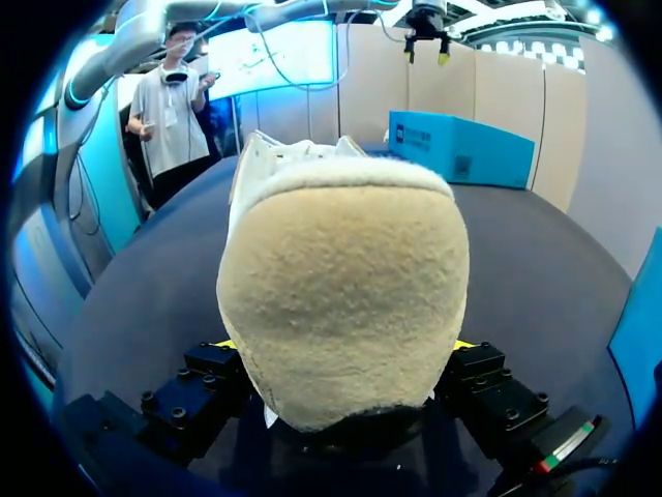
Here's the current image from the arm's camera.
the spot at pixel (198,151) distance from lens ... 95.2 cm.
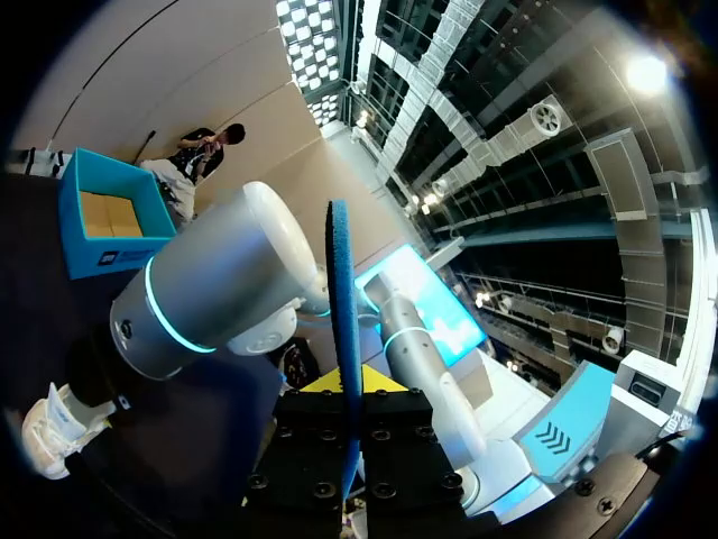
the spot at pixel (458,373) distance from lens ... 216.9 cm.
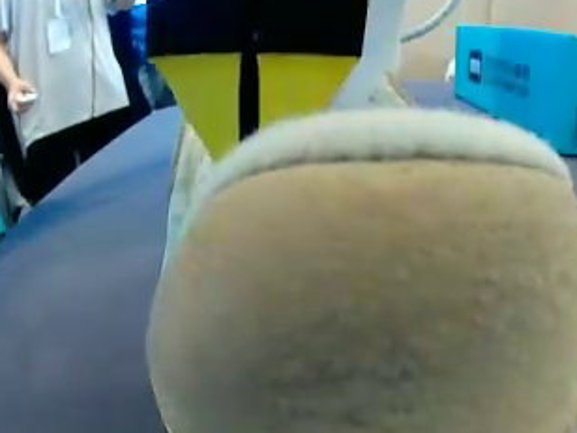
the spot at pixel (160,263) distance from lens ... 26.1 cm.
